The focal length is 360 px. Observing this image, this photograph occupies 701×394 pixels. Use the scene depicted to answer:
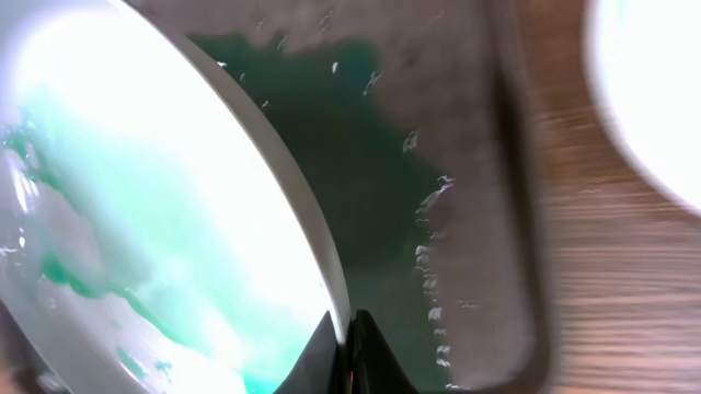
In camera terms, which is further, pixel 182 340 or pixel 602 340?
pixel 602 340

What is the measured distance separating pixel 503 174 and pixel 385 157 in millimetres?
61

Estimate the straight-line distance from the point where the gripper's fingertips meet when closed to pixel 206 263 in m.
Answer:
0.06

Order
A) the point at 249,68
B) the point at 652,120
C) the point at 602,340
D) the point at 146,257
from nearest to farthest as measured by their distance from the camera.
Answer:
the point at 146,257 → the point at 652,120 → the point at 602,340 → the point at 249,68

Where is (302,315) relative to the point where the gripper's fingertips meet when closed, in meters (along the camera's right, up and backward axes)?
(-0.014, -0.003, -0.016)

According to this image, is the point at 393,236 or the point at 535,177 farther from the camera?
the point at 393,236

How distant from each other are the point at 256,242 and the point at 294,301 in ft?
0.07

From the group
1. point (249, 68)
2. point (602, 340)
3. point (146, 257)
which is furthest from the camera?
point (249, 68)

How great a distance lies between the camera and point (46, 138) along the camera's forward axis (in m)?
0.13

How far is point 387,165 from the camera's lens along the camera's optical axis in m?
0.20

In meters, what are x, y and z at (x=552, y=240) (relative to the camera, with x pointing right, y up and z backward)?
(0.103, -0.022, -0.176)

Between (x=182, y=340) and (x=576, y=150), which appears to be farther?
(x=576, y=150)

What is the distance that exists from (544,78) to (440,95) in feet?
0.16

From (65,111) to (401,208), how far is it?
0.15m

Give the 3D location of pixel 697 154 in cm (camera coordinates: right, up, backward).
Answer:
(15.0, 1.8, -15.1)

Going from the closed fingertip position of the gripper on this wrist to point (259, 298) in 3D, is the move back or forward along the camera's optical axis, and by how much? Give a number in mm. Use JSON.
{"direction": "forward", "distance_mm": 22}

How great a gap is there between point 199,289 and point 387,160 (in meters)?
0.11

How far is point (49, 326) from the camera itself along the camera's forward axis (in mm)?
148

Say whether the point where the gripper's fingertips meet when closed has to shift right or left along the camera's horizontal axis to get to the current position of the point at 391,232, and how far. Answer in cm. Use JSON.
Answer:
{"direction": "right", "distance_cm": 2.5}

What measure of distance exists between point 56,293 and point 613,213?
25.1 cm

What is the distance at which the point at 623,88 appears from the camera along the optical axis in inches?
6.03

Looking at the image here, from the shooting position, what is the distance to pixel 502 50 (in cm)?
17.4

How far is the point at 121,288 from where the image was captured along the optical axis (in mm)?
140

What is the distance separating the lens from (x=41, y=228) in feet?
0.46

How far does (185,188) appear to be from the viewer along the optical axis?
116mm

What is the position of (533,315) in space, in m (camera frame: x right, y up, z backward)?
(0.096, -0.062, -0.182)

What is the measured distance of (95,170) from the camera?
127mm
